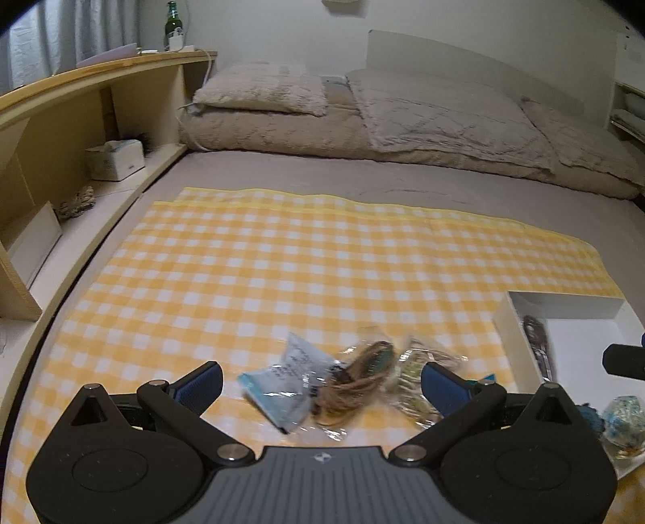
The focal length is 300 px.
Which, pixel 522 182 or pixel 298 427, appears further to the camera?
pixel 522 182

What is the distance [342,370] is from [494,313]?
22.7cm

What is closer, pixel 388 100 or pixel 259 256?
pixel 259 256

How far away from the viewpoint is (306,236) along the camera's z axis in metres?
0.466

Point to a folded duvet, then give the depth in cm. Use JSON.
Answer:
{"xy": [423, 113], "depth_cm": 71.9}

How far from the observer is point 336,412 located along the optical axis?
0.850 ft

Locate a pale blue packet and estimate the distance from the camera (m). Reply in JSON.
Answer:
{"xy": [282, 387], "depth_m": 0.254}

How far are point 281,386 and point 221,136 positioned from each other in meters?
0.709

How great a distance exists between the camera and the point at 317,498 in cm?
4.8

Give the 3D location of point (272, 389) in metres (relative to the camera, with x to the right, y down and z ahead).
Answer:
(-0.043, 0.083, 0.252)

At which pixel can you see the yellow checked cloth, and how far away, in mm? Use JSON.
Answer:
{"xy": [262, 258], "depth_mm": 418}

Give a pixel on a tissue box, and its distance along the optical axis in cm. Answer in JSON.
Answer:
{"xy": [117, 159], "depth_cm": 51.1}

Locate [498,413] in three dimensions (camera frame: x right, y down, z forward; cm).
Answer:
(5.7, 3.8, 7.9)

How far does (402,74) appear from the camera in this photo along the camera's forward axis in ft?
2.679

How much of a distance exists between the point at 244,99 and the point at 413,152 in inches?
18.93

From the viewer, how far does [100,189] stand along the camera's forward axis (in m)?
0.517

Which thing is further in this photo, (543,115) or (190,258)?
(543,115)

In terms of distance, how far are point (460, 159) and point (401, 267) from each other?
0.556m

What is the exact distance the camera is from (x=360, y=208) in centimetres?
54.4

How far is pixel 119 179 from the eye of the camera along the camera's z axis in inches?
21.09

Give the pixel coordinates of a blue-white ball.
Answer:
(623,419)

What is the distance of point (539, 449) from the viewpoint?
0.050 metres
